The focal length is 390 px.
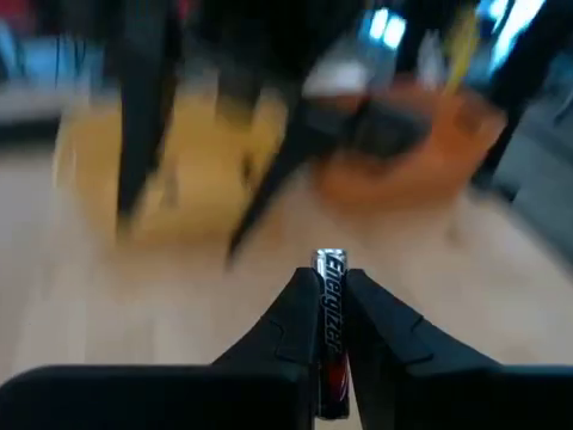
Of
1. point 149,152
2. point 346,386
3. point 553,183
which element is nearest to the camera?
point 346,386

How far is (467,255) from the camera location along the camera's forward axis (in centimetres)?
36.8

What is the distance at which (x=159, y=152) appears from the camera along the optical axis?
19.0cm

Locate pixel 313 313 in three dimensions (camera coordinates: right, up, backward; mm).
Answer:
(5, -19, -76)

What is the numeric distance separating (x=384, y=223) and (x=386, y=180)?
4.5cm

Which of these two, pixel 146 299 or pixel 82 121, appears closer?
pixel 146 299

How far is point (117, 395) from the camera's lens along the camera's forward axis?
0.118ft

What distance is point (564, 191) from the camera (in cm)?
182.6

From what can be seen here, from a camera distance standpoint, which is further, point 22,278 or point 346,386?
point 22,278

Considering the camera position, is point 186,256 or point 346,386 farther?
point 186,256

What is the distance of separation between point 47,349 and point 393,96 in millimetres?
443

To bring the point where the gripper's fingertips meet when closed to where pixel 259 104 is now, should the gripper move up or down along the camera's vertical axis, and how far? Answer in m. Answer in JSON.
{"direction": "up", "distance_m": 0.075}

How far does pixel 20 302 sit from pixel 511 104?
28.47 inches

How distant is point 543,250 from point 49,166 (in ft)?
1.799

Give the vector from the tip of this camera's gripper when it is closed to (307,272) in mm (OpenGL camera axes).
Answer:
(-9, 5, 9)

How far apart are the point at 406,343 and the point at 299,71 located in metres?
0.148

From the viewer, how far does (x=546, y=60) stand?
607 millimetres

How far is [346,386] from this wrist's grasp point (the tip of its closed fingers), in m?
0.026

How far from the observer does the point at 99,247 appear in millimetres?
364

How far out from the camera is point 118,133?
0.416m

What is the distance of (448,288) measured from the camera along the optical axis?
33.6 centimetres

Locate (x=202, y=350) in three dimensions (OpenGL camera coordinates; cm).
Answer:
(-6.2, -10.1, -28.8)

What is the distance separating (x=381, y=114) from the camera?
17.5 cm

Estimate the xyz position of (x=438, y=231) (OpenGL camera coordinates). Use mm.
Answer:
(158, -17, -394)

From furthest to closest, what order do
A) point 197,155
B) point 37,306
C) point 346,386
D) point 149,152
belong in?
point 197,155 → point 37,306 → point 149,152 → point 346,386

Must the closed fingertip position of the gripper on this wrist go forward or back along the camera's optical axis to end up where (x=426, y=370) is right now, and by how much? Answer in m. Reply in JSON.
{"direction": "back", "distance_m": 0.055}

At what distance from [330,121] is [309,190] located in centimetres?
26.8
